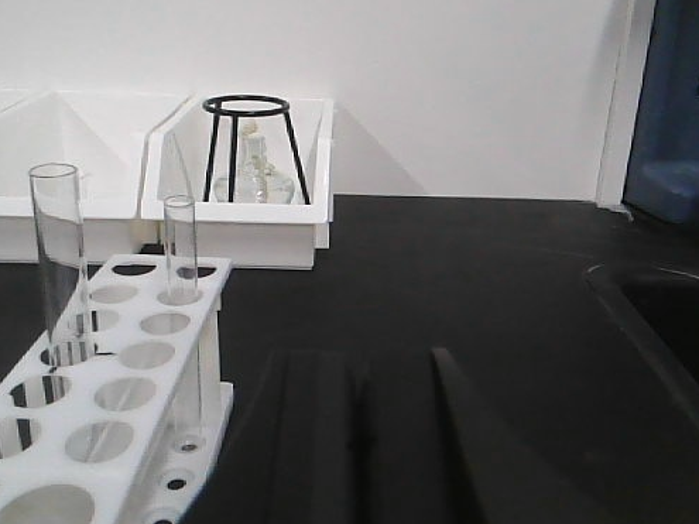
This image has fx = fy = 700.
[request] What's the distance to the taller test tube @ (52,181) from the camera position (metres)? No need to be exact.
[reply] The camera is 0.27 m from the taller test tube @ (52,181).
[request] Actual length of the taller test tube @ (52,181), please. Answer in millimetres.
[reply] Approximately 86 mm.
